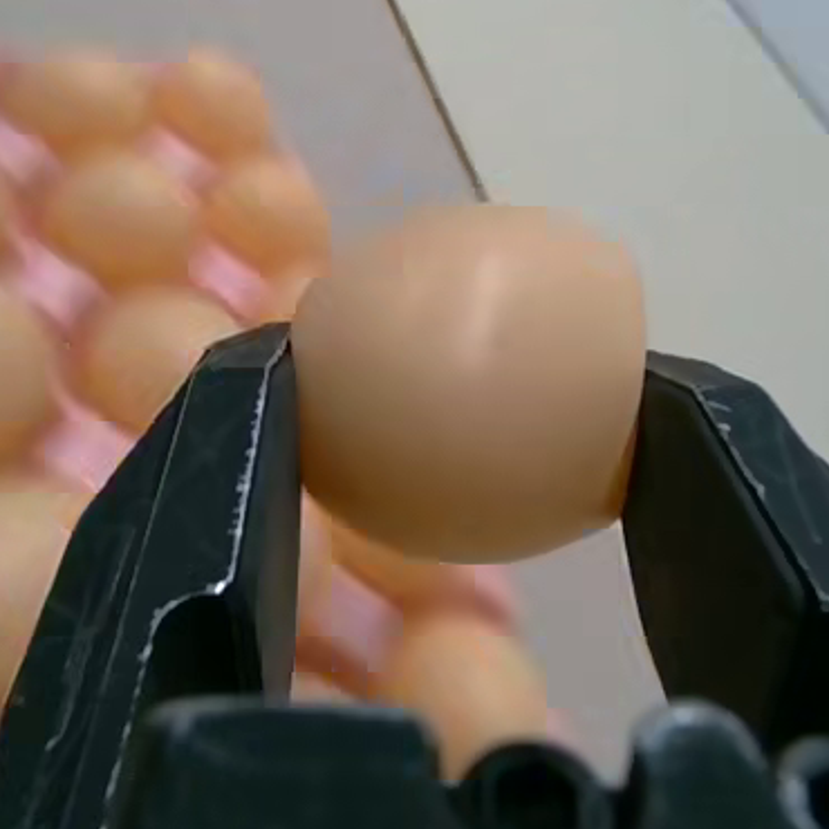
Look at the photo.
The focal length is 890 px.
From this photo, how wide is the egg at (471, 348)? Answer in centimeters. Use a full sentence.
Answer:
The egg at (471, 348) has a width of 3.4 cm.
